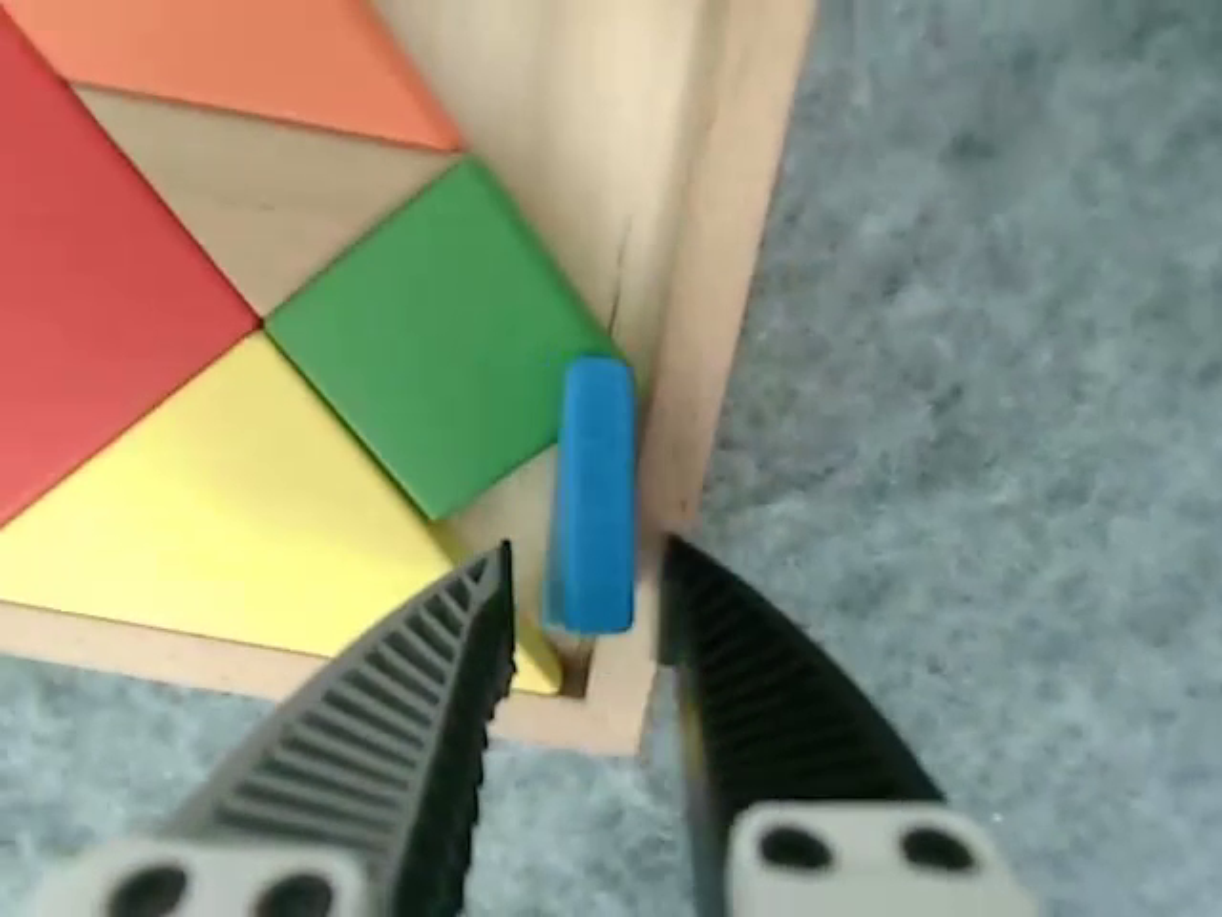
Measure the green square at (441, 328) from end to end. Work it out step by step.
Real size: about 3.4 cm
Endpoints: (366, 237), (541, 449)
Size in pixels = sqrt((541 - 366)^2 + (449 - 237)^2) = 275 px
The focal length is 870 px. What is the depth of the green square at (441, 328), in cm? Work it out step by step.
Distance = focal length * real size / size in pixels = 870 * 3.4 / 275 = 10.8 cm
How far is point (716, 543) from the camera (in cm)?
11.9
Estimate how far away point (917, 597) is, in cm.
12.2
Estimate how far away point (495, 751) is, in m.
0.14
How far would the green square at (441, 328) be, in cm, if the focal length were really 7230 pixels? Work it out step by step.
Distance = focal length * real size / size in pixels = 7230 * 3.4 / 275 = 89.4 cm
